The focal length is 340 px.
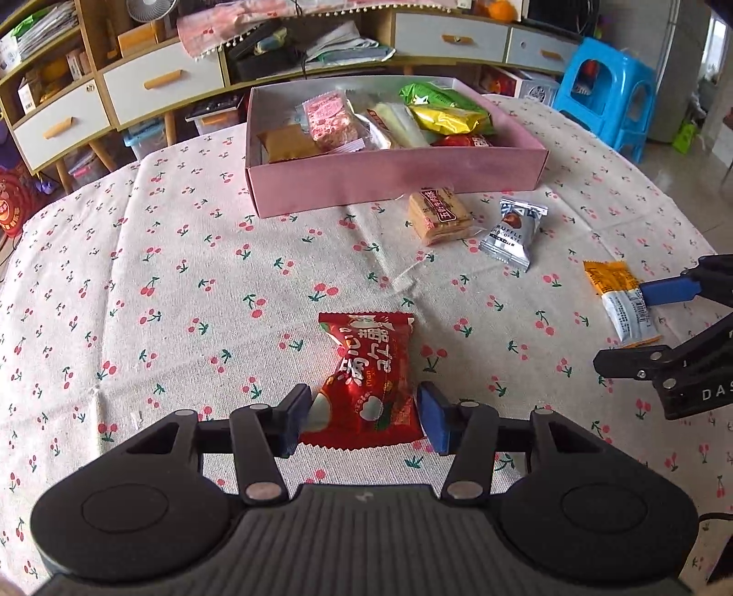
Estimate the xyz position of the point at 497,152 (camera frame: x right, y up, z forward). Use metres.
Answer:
(0.107, 0.127, 0.237)

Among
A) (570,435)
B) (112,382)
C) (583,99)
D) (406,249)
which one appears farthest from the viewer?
(583,99)

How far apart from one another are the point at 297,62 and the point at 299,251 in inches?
37.85

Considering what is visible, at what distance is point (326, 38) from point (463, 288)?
42.07 inches

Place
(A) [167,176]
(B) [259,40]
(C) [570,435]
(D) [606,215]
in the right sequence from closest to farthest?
1. (C) [570,435]
2. (D) [606,215]
3. (A) [167,176]
4. (B) [259,40]

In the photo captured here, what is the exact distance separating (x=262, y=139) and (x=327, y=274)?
13.7 cm

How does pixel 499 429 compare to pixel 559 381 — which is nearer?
pixel 499 429

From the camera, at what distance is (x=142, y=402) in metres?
0.161

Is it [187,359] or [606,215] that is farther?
[606,215]

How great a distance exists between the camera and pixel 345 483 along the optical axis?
142mm

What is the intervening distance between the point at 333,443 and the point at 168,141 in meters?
1.175

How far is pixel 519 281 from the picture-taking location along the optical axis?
0.213 meters

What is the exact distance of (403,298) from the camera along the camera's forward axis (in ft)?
0.652

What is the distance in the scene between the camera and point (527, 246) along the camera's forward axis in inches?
8.69

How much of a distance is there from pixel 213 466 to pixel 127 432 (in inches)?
2.41

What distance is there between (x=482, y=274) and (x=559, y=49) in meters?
1.512

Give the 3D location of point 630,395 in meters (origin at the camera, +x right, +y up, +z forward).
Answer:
(0.168, -0.053, 0.161)

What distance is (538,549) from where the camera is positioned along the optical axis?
0.132 feet

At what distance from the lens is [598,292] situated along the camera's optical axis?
0.675 ft

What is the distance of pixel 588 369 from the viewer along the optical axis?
174 mm

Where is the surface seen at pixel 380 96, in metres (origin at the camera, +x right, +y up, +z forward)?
(0.021, 0.258, 0.351)

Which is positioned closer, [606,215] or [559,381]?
[559,381]

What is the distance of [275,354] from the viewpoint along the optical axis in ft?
0.587
